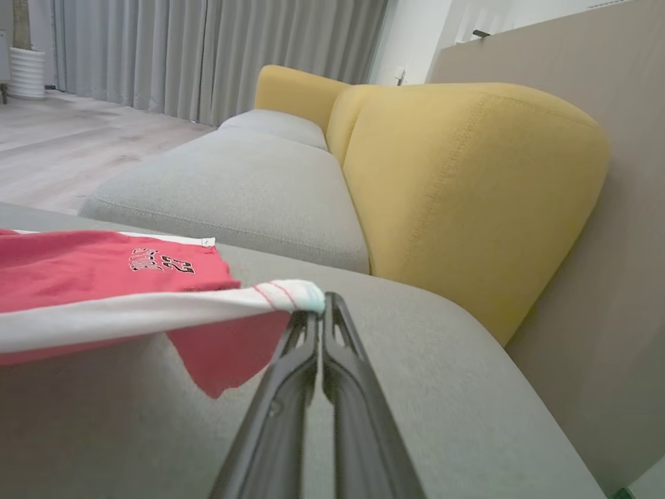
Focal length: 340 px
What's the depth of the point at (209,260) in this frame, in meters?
Around 0.366 m

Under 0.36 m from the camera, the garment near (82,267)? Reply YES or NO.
YES

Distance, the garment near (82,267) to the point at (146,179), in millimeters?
Around 442 mm

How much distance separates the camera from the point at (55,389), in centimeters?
Around 20.3 cm

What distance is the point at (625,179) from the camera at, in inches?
Around 23.5 in

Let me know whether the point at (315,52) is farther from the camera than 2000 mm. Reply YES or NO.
YES

